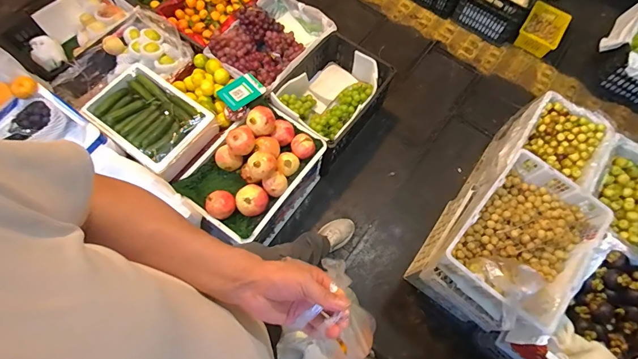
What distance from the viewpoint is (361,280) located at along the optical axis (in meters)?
1.49

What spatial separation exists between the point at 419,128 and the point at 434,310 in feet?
2.78

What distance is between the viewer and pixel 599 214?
3.822 ft

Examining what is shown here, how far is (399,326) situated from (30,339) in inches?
55.93

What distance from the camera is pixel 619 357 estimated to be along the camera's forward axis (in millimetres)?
1064

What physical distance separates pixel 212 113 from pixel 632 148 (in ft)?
5.26

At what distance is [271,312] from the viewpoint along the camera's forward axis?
1.464 feet

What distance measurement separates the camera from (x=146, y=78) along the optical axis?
56.00 inches

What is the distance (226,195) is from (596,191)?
134.6cm

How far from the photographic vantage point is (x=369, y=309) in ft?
4.84

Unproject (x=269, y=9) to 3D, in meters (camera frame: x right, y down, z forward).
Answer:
(-0.240, -0.821, 1.751)

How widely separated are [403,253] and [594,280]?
659 millimetres

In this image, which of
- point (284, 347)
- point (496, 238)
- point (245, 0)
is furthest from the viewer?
point (245, 0)

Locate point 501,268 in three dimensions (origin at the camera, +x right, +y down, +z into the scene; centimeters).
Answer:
(54.5, 26.6, 108.0)

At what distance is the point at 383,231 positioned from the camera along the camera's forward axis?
1595 millimetres

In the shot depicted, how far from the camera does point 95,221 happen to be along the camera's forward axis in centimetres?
39.7

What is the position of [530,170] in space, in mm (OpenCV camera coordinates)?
(734, -32, 1256)

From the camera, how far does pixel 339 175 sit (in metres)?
1.67

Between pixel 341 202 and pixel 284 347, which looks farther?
pixel 341 202

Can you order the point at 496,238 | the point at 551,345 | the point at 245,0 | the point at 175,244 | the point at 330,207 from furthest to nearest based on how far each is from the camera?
1. the point at 245,0
2. the point at 330,207
3. the point at 496,238
4. the point at 551,345
5. the point at 175,244

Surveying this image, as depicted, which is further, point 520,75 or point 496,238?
point 520,75

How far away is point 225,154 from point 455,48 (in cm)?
145.2

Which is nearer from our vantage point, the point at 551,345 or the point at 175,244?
the point at 175,244
